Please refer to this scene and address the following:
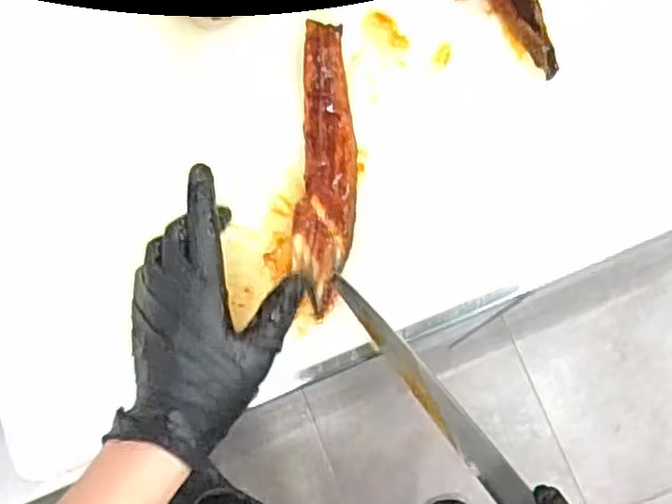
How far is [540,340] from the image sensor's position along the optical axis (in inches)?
52.49

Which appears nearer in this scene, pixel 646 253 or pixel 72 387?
pixel 72 387

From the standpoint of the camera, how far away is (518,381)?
1.33 metres

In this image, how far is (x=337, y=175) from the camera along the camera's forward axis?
50.0 centimetres

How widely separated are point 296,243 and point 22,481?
0.25 m

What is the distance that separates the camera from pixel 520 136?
1.732 feet

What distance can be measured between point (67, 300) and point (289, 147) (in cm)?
20.0

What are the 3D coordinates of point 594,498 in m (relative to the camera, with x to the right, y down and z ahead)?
(0.464, 0.444, 1.276)

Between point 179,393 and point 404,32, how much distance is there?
313 mm

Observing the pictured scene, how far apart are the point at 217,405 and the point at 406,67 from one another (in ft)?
0.94

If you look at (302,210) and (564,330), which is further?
(564,330)

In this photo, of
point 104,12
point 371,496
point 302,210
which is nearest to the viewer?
point 302,210

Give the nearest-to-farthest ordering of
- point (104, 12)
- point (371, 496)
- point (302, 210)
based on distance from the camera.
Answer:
point (302, 210)
point (104, 12)
point (371, 496)

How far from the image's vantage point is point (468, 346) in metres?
1.32

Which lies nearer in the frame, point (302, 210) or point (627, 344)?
point (302, 210)

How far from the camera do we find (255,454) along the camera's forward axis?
129.8cm

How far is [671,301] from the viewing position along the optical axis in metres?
1.35

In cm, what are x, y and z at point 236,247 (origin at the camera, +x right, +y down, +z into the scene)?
(-7.1, -0.3, 50.5)

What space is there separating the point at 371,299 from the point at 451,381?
2.816ft

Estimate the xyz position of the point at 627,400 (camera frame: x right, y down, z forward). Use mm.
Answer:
(549, 280, 1335)

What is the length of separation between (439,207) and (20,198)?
1.013 ft

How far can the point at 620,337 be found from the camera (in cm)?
134.6

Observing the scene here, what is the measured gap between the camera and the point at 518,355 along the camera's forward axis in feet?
4.37
